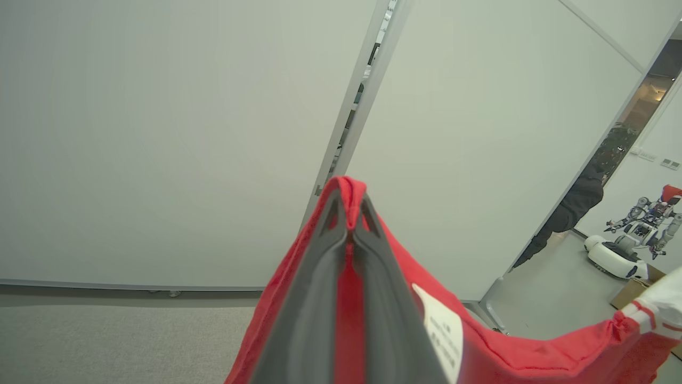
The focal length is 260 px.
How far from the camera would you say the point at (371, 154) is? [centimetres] The point at (371, 154) sits about 80.4 centimetres away.
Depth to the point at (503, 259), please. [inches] Looks like 47.7 inches.
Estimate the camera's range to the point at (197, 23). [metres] 0.541 metres.
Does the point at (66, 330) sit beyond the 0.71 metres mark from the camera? nope
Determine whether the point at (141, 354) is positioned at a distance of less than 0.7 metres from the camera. yep
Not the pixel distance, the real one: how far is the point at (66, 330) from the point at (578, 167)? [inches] The distance is about 64.0 inches.
